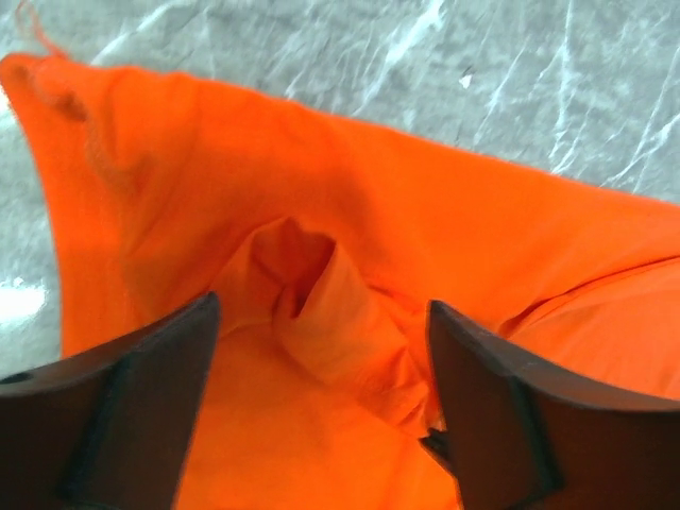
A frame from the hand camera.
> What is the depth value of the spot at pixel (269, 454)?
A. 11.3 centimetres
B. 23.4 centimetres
B
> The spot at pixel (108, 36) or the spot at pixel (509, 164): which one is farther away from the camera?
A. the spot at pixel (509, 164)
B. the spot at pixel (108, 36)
A
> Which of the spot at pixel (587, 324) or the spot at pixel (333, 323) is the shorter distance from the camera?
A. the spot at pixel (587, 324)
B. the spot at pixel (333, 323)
B
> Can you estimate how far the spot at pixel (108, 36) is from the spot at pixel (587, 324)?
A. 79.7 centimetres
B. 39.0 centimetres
B
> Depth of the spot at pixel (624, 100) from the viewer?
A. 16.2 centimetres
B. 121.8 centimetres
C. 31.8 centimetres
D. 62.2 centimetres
C
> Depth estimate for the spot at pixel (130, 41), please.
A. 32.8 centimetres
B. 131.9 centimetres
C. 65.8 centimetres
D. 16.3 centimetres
D
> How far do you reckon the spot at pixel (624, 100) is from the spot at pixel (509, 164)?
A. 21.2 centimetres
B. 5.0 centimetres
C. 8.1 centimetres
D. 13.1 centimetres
D
